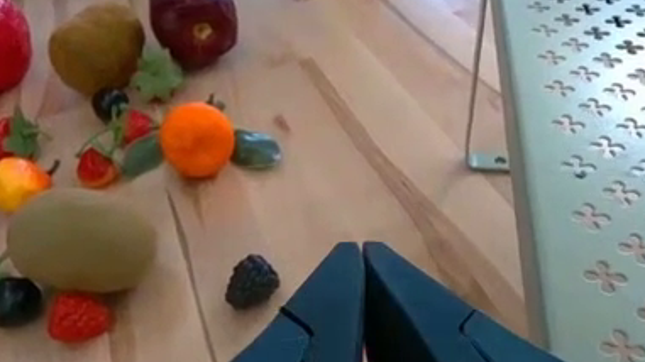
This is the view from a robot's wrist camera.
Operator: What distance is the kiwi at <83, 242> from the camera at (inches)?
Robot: 10.1
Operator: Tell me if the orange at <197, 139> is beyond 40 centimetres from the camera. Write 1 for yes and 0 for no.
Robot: 0
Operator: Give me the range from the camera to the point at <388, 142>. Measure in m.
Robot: 0.349
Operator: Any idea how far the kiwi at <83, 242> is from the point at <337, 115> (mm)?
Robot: 183
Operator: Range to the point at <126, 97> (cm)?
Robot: 38.4
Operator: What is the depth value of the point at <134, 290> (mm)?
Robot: 280
